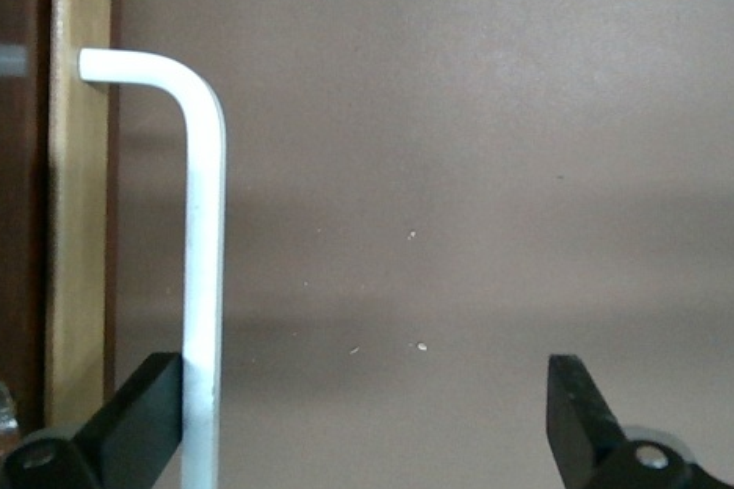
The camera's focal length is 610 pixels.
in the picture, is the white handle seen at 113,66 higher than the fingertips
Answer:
yes
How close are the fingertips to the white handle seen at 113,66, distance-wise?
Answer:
10.5 cm
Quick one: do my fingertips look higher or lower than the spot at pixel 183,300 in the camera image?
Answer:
lower
